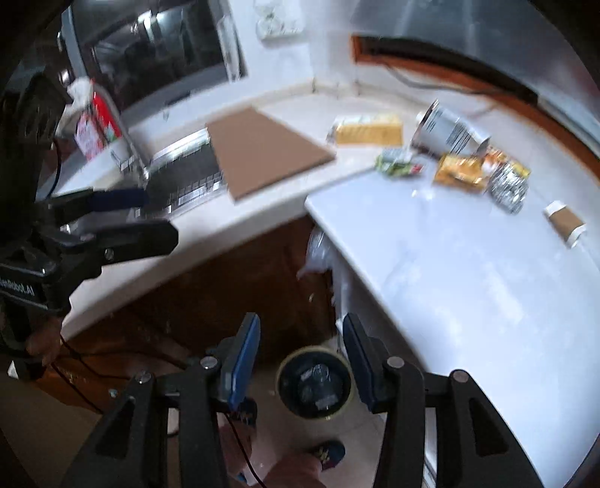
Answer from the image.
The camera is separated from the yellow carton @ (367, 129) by 32.7 centimeters.
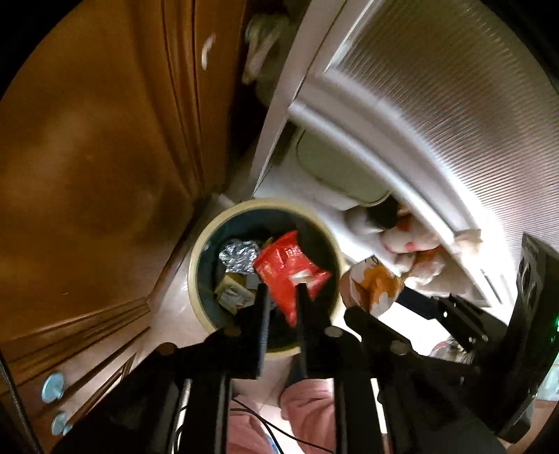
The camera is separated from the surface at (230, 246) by 39.7 centimeters.
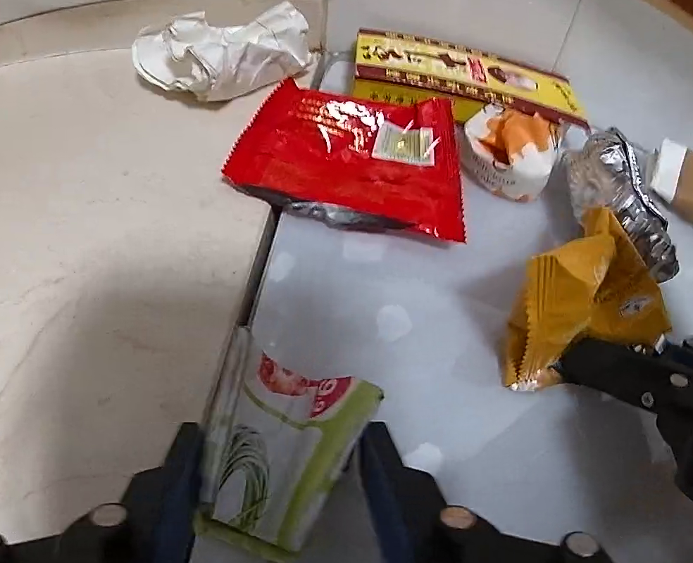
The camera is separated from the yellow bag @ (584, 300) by 12.4 centimeters.
